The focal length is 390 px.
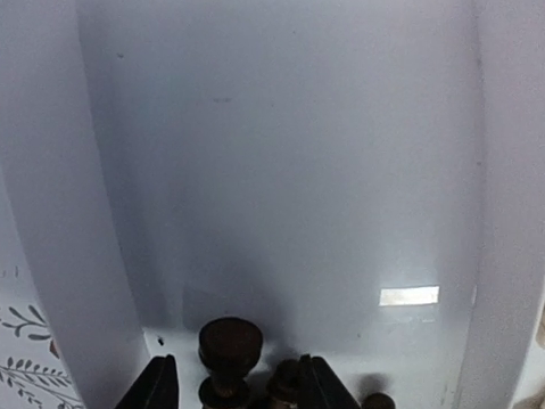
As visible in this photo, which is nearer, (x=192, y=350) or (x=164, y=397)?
(x=164, y=397)

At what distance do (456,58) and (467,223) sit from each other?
0.136 feet

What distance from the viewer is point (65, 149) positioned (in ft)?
0.255

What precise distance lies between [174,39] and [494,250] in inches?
3.71

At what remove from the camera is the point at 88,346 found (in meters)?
0.080

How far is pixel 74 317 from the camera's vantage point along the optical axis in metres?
0.076

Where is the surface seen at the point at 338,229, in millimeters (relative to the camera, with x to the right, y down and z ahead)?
(16, 6, 95)

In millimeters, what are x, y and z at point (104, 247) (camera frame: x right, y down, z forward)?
(-43, 12, 92)

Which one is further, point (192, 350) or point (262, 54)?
point (192, 350)

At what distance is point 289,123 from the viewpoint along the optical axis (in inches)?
3.47

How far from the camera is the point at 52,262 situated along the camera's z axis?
0.071 metres

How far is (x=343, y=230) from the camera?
3.76 inches

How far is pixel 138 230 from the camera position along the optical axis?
99 millimetres

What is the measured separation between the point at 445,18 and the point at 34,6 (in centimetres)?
9.3

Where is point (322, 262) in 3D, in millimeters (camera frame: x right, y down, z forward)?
(13, 15, 99)

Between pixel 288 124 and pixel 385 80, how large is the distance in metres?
0.025

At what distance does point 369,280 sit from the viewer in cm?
9.9

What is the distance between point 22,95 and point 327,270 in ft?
0.269

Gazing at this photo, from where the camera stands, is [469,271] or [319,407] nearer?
[319,407]

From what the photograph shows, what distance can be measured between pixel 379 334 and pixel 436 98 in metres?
0.065

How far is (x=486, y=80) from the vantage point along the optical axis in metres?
0.080
